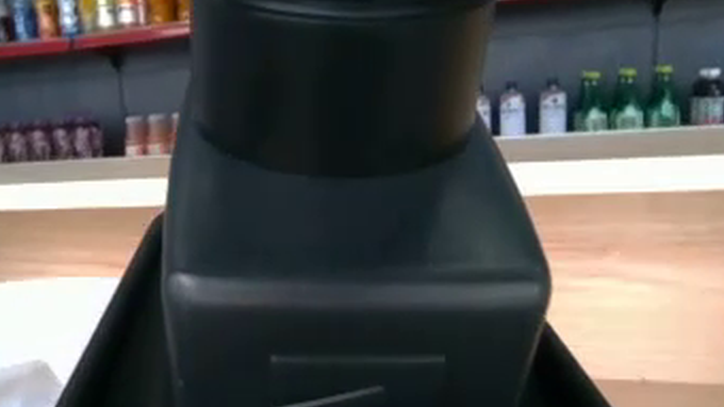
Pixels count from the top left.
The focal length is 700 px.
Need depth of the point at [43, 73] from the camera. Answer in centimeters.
184.3 cm
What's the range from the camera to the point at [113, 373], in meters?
0.083 m
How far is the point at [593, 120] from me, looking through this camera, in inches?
65.2 in
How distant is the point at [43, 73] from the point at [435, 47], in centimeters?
201.5 cm
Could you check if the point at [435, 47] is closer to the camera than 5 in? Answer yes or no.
Yes
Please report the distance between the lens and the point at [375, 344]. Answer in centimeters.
6.3 cm
